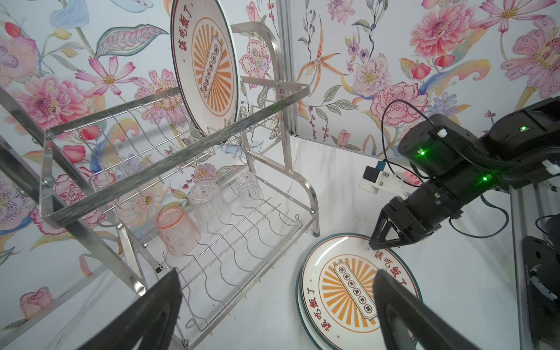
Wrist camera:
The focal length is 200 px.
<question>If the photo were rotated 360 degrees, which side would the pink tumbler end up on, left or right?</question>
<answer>Left</answer>
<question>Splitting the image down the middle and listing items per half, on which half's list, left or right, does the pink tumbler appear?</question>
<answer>Left</answer>
